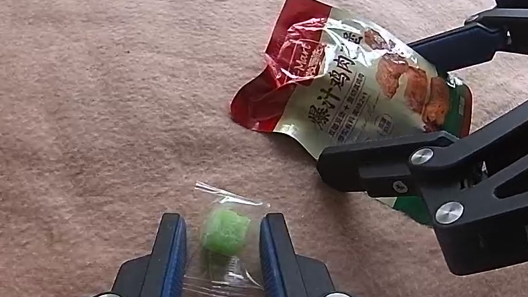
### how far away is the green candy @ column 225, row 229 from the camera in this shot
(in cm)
12.4

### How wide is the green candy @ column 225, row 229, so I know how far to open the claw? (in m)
0.014

